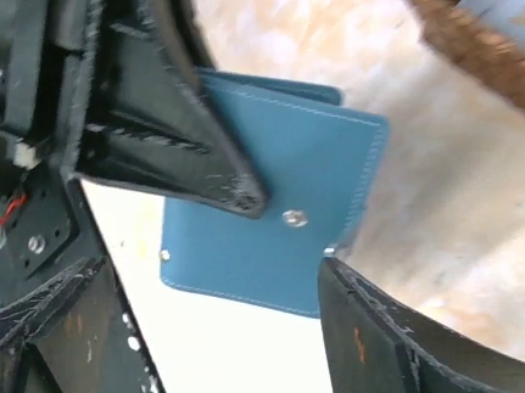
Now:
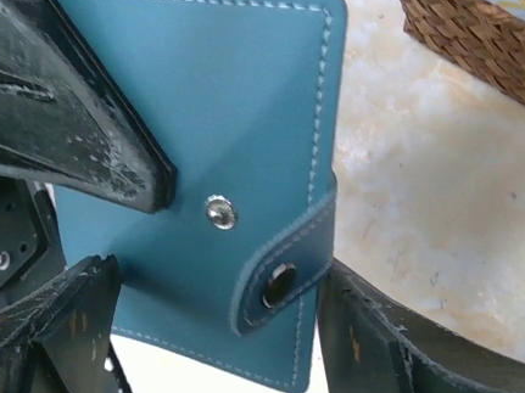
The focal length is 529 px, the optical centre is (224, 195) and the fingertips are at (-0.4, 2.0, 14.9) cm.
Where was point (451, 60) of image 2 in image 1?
[463, 72]
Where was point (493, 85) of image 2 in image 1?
[502, 98]
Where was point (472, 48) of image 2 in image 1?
[480, 66]
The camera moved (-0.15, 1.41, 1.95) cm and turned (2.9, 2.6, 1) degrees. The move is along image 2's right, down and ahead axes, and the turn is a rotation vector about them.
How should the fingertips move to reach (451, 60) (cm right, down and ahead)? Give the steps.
Match in image 1: (463, 72)
Lens distortion: small
Without the rotation = (463, 72) rotated by (-2.9, -2.6, -1) degrees = (430, 98)
Shift in y = 98 − 60 = 38 px
Pixels from centre = 98 − 195 = -97 px
Depth = (focal length × move down − pixels from centre × move ahead) ÷ shift = (529 × 1.41 − (-97) × 1.95) ÷ 38 = (745.89 − (-189.15)) ÷ 38 = 935.04 ÷ 38 = 24.6 cm
Right of the camera = (x − centre x) × depth ÷ focal length = (451 − 224) × 24.6 ÷ 529 = 10.6 cm
Down from the camera = (y − centre y) × depth ÷ focal length = (60 − 195) × 24.6 ÷ 529 = -6.3 cm
Offset = (right, down, depth) − fingertips = (10.6, -6.3, 24.6) − (-0.4, 2.0, 14.9) = (11.0, -8.3, 9.7) cm
Between the fingers? no
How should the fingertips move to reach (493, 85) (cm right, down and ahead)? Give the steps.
Match in image 1: (502, 98)
Lens distortion: small
Without the rotation = (502, 98) rotated by (-2.9, -2.6, -1) degrees = (469, 123)
Shift in y = 123 − 85 = 38 px
Pixels from centre = 123 − 195 = -72 px
Depth = (focal length × move down − pixels from centre × move ahead) ÷ shift = (529 × 1.41 − (-72) × 1.95) ÷ 38 = (745.89 − (-140.4)) ÷ 38 = 886.29 ÷ 38 = 23.3 cm
Right of the camera ≈ 12.0 cm
Down from the camera ≈ -4.9 cm
Offset = (right, down, depth) − fingertips = (12.0, -4.9, 23.3) − (-0.4, 2.0, 14.9) = (12.4, -6.9, 8.4) cm
Between the fingers? no
